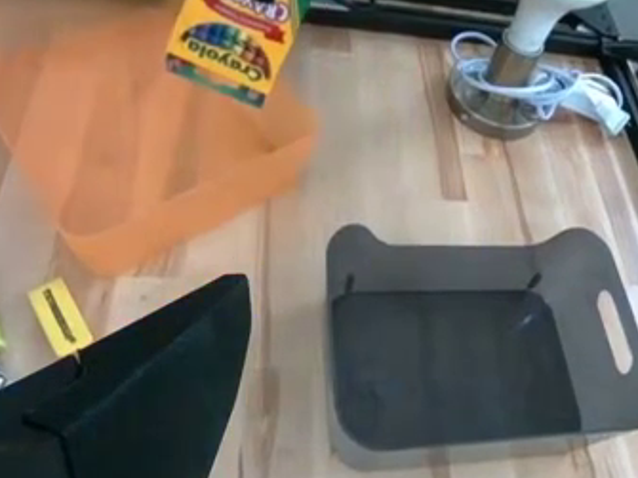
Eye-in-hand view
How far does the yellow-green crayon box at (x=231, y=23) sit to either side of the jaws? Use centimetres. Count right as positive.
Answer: -12.6
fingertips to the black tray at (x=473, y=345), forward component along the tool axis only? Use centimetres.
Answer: 28.9
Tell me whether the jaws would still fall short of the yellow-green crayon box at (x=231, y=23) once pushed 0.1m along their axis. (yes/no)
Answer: Yes.
